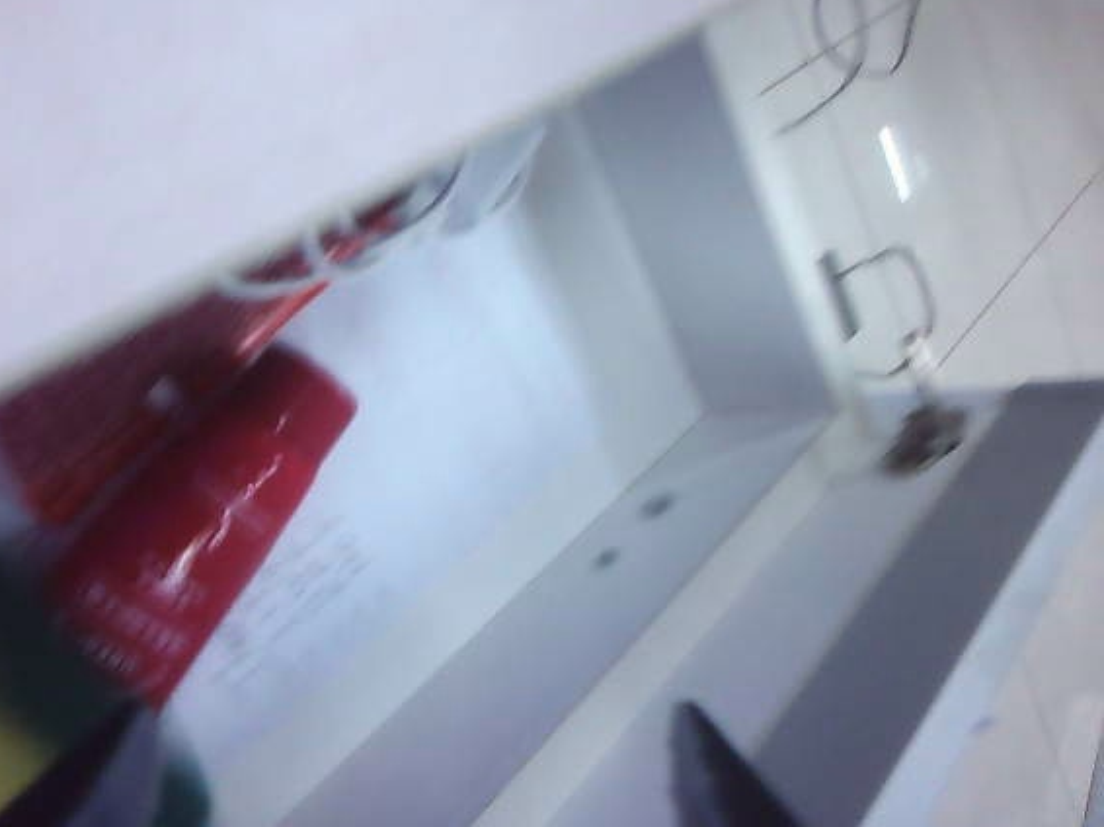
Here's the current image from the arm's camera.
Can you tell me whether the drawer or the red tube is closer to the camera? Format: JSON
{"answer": "red tube"}
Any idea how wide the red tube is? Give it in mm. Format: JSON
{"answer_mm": 39}
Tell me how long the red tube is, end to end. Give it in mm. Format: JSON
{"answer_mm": 90}
